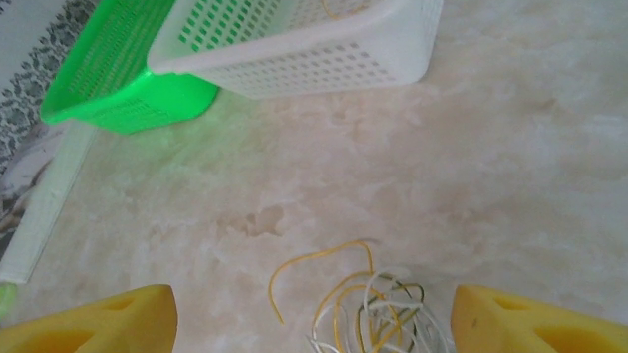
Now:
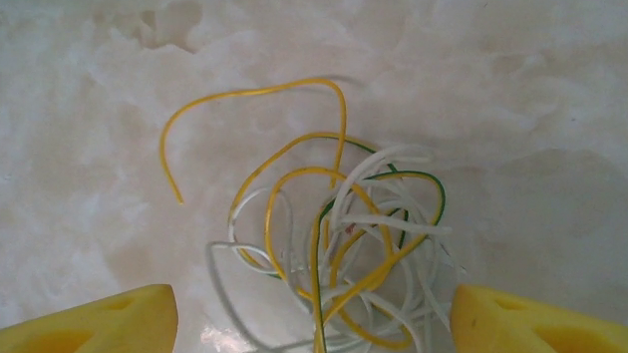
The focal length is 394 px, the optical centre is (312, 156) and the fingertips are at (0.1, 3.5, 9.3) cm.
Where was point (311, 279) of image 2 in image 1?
[359, 344]
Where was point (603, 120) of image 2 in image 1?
[508, 242]
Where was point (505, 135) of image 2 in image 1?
[460, 257]
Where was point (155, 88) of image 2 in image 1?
[258, 260]
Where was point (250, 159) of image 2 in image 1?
[321, 294]
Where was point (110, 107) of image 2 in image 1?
[230, 276]
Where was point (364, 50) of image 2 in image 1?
[377, 222]
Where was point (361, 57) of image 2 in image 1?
[376, 226]
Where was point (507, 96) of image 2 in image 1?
[457, 235]
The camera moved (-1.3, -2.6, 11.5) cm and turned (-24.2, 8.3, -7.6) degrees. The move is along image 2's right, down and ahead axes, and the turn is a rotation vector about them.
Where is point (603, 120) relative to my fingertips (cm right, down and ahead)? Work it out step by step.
In image 1: (508, 242)
Lens distortion: small
Corrected for the turn = (508, 242) rotated by (24.2, -8.3, 7.6) degrees = (437, 93)
Parallax in x = 437 − 603 = -166 px
Pixels from centre = 437 − 312 = 125 px
Depth = (focal length × move right − pixels from centre × move ahead) ÷ parallax = (394 × (-1.3) − 125 × 11.5) ÷ (-166) = (-512.2 − 1437.5) ÷ (-166) = -1949.7 ÷ (-166) = 11.7 cm
Right of the camera ≈ 8.8 cm
Down from the camera ≈ -1.1 cm
Offset = (right, down, depth) − fingertips = (8.8, -1.1, 11.7) − (0.1, 3.5, 9.3) = (8.7, -4.6, 2.4) cm
Between the fingers? no
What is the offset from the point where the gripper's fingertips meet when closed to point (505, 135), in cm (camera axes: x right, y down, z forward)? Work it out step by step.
In image 1: (460, 257)
Lens distortion: small
Corrected for the turn = (460, 257) rotated by (24.2, -8.3, 7.6) degrees = (392, 101)
Parallax in x = 392 − 505 = -113 px
Pixels from centre = 392 − 312 = 80 px
Depth = (focal length × move right − pixels from centre × move ahead) ÷ parallax = (394 × (-1.3) − 80 × 11.5) ÷ (-113) = (-512.2 − 920) ÷ (-113) = -1432.2 ÷ (-113) = 12.7 cm
Right of the camera = (x − centre x) × depth ÷ focal length = (505 − 312) × 12.7 ÷ 394 = 6.2 cm
Down from the camera = (y − centre y) × depth ÷ focal length = (135 − 156) × 12.7 ÷ 394 = -0.7 cm
Offset = (right, down, depth) − fingertips = (6.2, -0.7, 12.7) − (0.1, 3.5, 9.3) = (6.1, -4.2, 3.4) cm
Between the fingers? no
